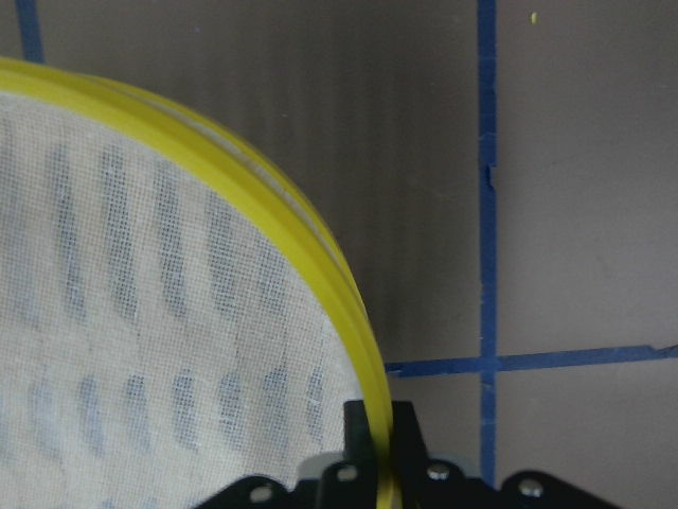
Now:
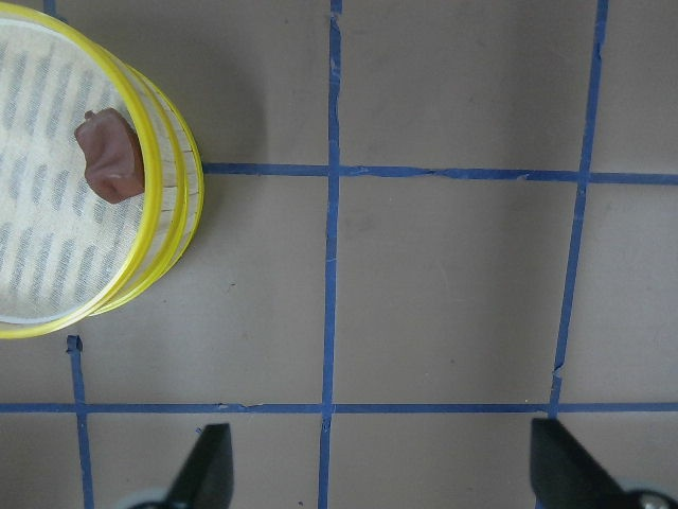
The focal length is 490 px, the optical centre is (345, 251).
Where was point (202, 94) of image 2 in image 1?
out of view
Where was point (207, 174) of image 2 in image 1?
out of view
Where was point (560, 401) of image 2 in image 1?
out of view
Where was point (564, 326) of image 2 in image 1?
out of view
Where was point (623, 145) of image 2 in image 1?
[544, 315]
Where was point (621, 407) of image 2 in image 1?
out of view
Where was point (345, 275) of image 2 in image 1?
out of view
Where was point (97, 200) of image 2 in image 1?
out of view
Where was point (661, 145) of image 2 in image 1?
[604, 309]
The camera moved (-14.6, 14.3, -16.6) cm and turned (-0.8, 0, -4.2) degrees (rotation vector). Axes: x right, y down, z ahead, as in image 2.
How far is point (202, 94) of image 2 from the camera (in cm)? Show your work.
In image 1: out of view, so can't triangulate
Depth ≈ 43.3 cm
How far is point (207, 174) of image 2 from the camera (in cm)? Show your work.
In image 1: out of view, so can't triangulate
Depth ≈ 44.7 cm
